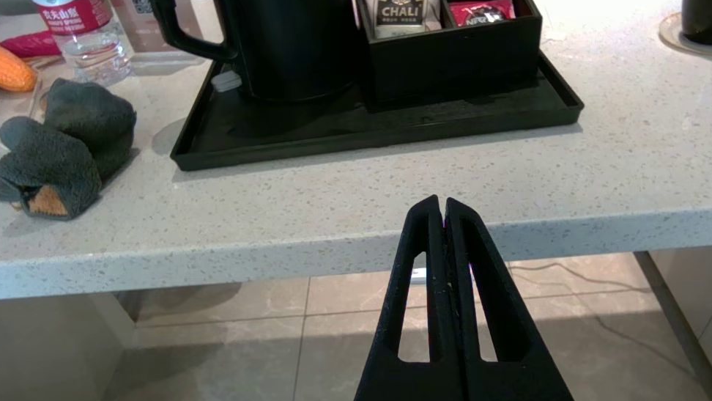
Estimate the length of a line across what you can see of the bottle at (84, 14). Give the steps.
Physical span ≈ 6.8 cm
Edges: (52, 33), (108, 2)
Apparent span = √((108 − 52)² + (33 − 2)²) = 64 px
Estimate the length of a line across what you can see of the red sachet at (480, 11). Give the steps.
Physical span ≈ 6.2 cm
Edges: (452, 15), (513, 8)
Apparent span = √((513 − 452)² + (15 − 8)²) = 61 px
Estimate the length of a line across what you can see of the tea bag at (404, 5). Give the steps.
Physical span ≈ 7.4 cm
Edges: (365, 4), (439, 6)
Apparent span = √((439 − 365)² + (6 − 4)²) = 74 px
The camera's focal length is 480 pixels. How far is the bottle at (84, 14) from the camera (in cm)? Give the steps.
Depth = focal length × physical span / apparent span = 480 × 6.8 / 64 = 51.0 cm
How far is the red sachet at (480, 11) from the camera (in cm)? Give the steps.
Depth = focal length × physical span / apparent span = 480 × 6.2 / 61 = 48.8 cm
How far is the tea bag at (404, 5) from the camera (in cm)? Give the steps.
Depth = focal length × physical span / apparent span = 480 × 7.4 / 74 = 48.0 cm
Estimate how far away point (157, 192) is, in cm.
40.1
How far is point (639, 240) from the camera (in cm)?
36.5
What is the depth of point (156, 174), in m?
0.418
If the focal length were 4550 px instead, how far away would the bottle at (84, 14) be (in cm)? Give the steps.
Depth = focal length × physical span / apparent span = 4550 × 6.8 / 64 = 483.4 cm
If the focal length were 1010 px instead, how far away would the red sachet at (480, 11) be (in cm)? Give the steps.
Depth = focal length × physical span / apparent span = 1010 × 6.2 / 61 = 102.7 cm
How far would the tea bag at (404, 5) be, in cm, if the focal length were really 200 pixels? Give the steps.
Depth = focal length × physical span / apparent span = 200 × 7.4 / 74 = 20.0 cm
